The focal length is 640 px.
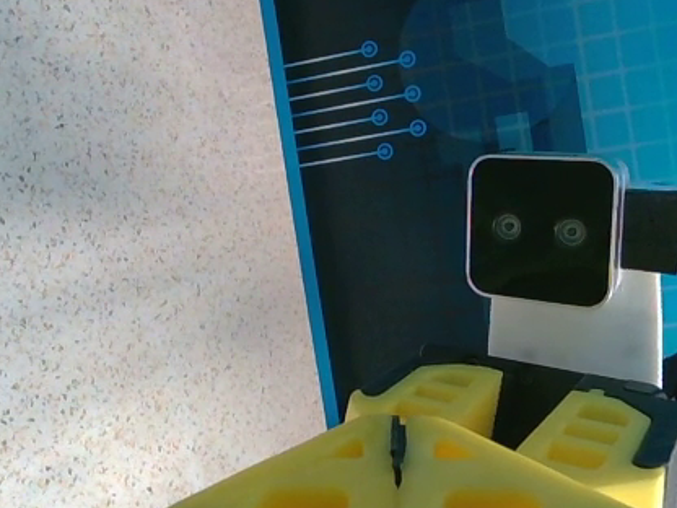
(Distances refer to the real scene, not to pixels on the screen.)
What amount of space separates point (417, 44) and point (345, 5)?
0.300 ft

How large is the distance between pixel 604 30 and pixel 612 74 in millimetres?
45

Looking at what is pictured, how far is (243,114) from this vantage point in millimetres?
558

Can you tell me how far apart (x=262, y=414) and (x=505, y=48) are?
0.42 meters

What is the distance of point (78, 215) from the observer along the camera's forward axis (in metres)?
0.34

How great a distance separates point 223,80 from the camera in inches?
20.87

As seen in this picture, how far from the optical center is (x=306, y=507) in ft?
0.24

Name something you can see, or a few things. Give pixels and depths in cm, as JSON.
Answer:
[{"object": "key", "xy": [396, 440], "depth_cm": 8.1}]

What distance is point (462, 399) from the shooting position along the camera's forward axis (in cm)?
14.5

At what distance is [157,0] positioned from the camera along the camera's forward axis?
0.44 m

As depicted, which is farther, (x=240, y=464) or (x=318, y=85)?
(x=318, y=85)

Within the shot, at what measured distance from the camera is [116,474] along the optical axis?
34.7 centimetres

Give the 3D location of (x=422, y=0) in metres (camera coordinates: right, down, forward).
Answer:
(0.089, -0.267, 0.650)

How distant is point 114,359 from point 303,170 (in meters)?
0.39

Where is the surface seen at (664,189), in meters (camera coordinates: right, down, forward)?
(0.086, -0.017, 0.160)

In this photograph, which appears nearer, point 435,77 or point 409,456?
point 409,456

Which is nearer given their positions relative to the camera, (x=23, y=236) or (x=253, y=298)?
(x=23, y=236)

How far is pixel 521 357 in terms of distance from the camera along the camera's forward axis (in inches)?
7.15
